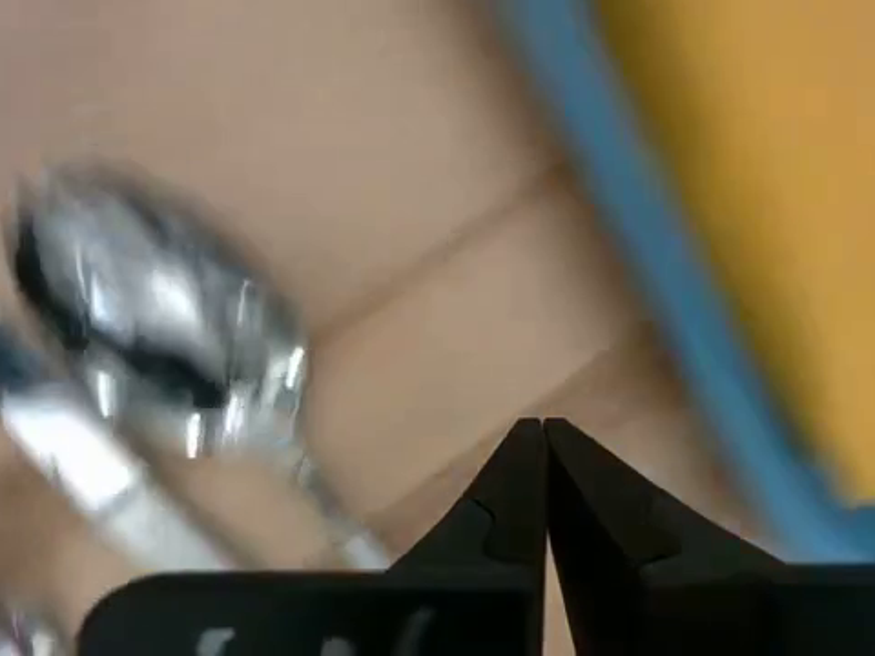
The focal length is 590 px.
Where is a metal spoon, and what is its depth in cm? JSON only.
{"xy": [179, 336], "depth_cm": 12.5}
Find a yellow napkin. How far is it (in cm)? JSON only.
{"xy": [824, 183], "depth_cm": 15.0}
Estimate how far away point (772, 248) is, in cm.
14.4
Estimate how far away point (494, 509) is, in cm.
7.0
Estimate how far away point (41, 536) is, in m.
0.130
